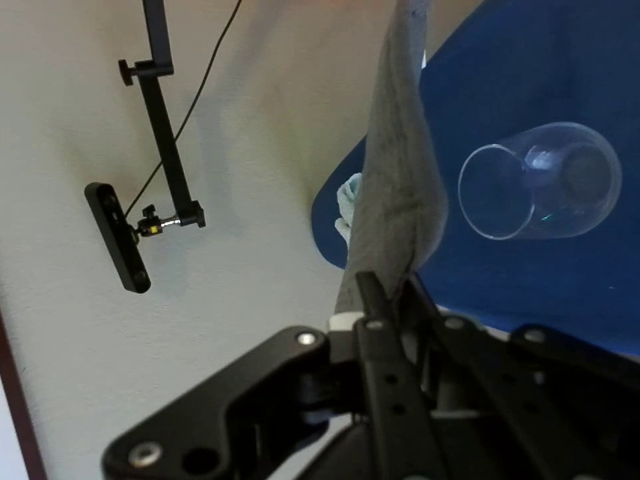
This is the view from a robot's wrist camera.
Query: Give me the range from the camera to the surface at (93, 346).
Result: 768 mm or so.
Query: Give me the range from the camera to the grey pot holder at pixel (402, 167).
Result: 181 mm or so.
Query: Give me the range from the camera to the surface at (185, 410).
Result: 93 mm or so.
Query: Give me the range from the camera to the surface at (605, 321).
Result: 434 mm or so.
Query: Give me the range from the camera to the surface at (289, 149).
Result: 947 mm or so.
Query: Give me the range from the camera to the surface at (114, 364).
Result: 776 mm or so.
